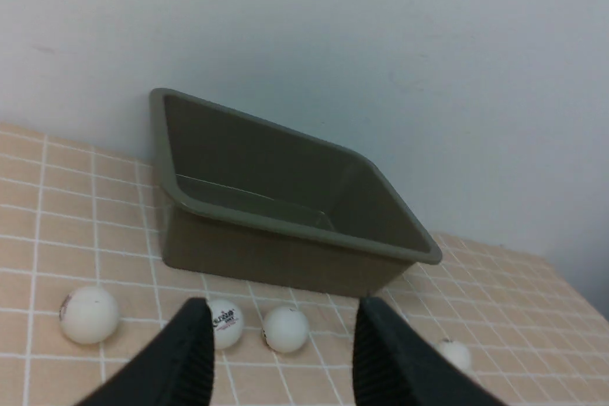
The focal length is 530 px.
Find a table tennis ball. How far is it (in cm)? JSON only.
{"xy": [88, 312], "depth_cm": 35.6}
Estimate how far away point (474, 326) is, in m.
0.64
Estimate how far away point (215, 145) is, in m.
0.62
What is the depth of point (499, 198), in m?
0.83
